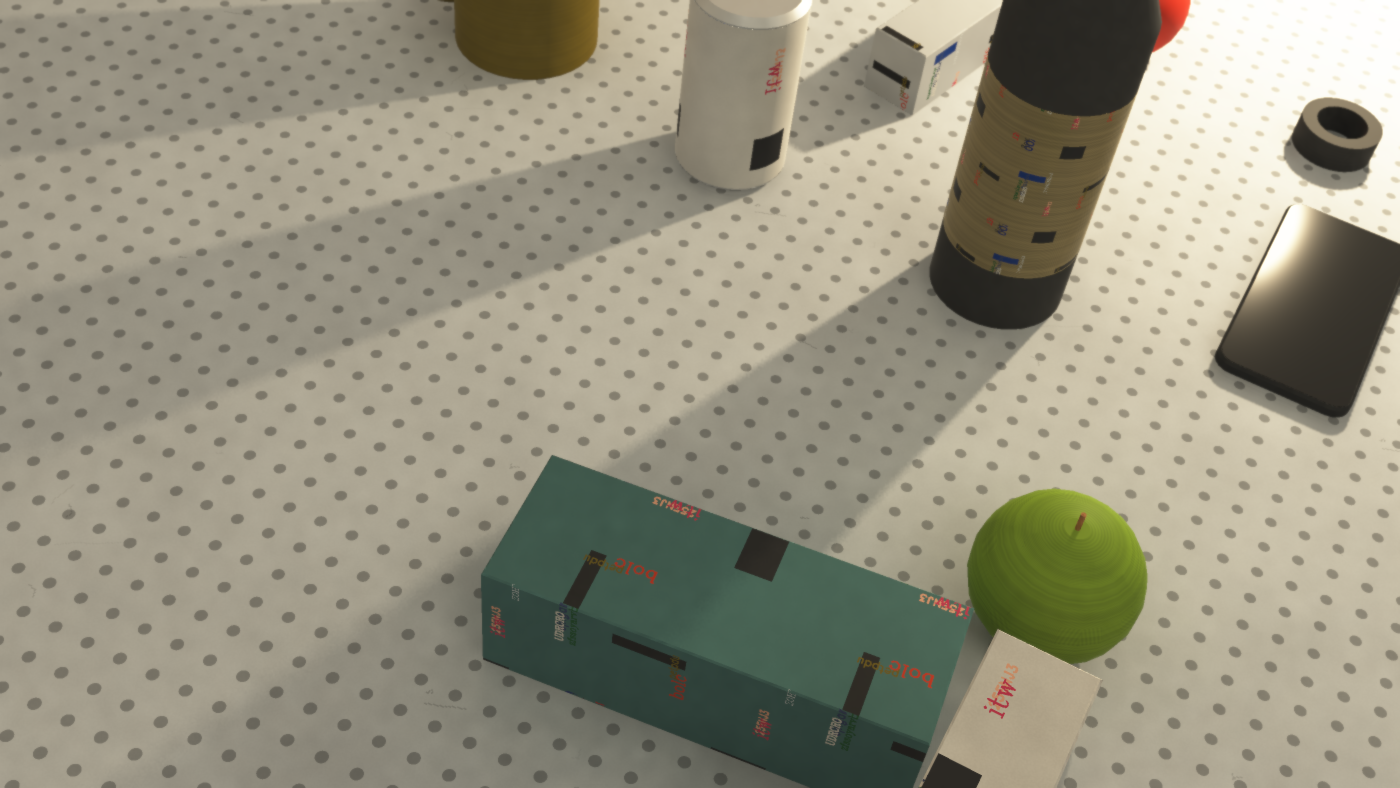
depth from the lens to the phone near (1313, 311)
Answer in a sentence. The camera depth at the phone near (1313, 311) is 908mm.
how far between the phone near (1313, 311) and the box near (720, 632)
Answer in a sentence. The actual distance between the phone near (1313, 311) and the box near (720, 632) is close to 442mm.
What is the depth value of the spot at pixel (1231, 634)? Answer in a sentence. Measured from the camera, the spot at pixel (1231, 634) is 767mm away.
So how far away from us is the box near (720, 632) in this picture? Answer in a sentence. The distance from the camera to the box near (720, 632) is 662mm.
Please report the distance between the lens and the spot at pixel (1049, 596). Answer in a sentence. The spot at pixel (1049, 596) has a depth from the camera of 697mm.
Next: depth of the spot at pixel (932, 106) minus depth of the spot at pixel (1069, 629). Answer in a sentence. The extra depth of the spot at pixel (932, 106) over the spot at pixel (1069, 629) is 313mm.
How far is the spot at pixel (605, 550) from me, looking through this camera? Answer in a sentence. The estimated depth of the spot at pixel (605, 550) from the camera is 684mm.
